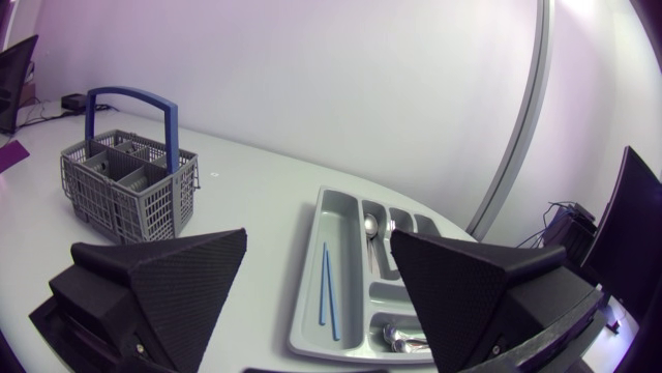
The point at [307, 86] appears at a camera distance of 0.71 metres.
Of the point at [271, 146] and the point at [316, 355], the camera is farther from the point at [271, 146].
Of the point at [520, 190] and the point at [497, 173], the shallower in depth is the point at [497, 173].
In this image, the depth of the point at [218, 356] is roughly 0.18 metres.
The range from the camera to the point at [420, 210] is 0.68 metres.
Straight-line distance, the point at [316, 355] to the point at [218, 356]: 0.11 metres.
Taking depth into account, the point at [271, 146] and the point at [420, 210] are 0.54 metres apart.
